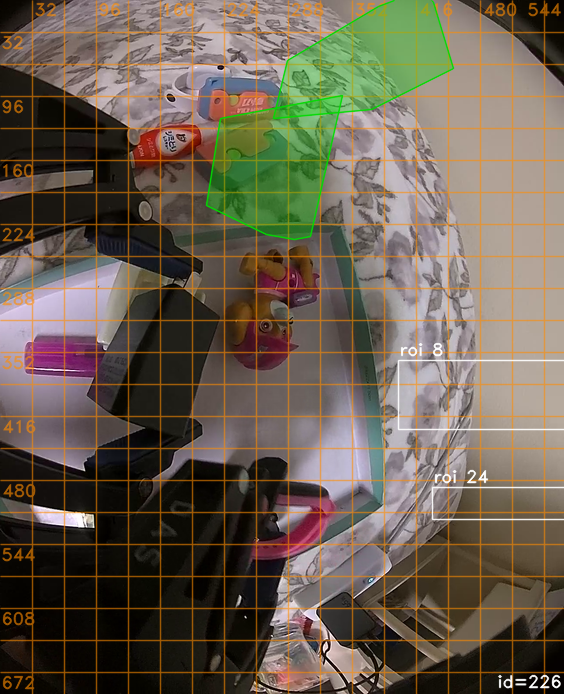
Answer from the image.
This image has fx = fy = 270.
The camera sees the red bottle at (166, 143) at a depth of 131 mm.
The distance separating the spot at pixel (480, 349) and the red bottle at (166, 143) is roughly 427 mm.
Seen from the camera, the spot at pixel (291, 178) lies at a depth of 183 mm.
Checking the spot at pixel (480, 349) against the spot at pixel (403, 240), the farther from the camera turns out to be the spot at pixel (480, 349).
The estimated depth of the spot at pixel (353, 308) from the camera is 177 mm.
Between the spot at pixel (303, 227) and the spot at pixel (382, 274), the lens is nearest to the spot at pixel (303, 227).
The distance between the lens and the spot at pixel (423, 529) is 272 mm.
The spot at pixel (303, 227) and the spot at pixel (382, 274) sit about 98 mm from each other.
